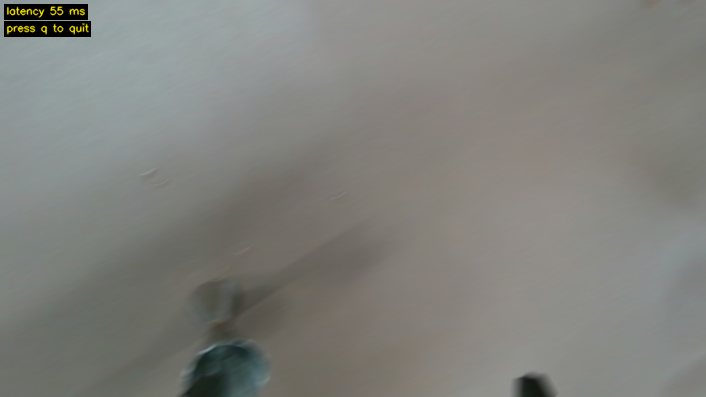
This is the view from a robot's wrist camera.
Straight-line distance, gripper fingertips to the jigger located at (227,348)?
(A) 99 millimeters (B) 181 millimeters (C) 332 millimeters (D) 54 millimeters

B

